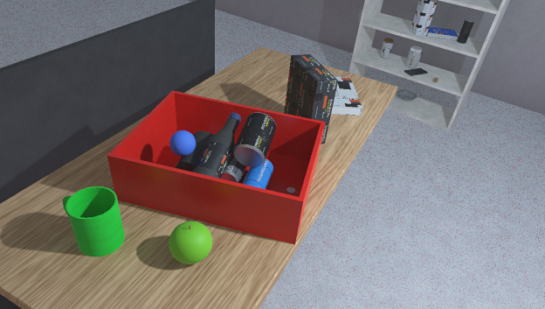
Can you measure the ball at (182, 143) to the box at (310, 90) (inches)? Leave out the unit.
14.2
distance from camera to the box at (310, 90) (inches)? Leave out the unit.
40.0
How far does the can at (255, 140) lie from the point of view of this shot (inches)? Leave out the unit.
33.8
Work out how much farther the ball at (182, 143) lies from the camera than the mug at (99, 228) does. Give it in inches. Leave out the unit.
6.1
please estimate depth for point (265, 221)
Give it in inches. Leave out the unit.
30.8
How far does the camera sit from point (327, 276) (inches)? Leave out the unit.
60.8
